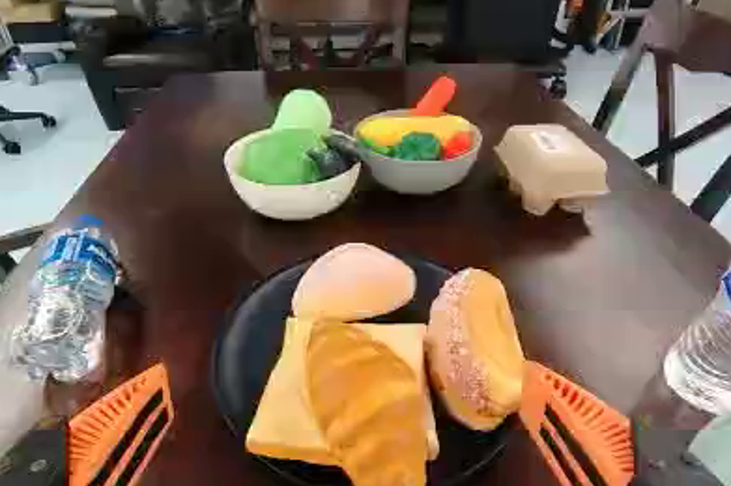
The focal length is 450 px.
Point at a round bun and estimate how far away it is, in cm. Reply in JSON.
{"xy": [473, 352], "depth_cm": 30.8}
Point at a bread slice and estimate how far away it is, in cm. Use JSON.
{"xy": [283, 432], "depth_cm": 28.2}
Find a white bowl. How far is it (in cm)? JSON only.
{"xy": [279, 202], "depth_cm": 49.5}
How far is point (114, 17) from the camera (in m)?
2.28
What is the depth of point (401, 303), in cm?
40.3
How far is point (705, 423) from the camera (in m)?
0.33
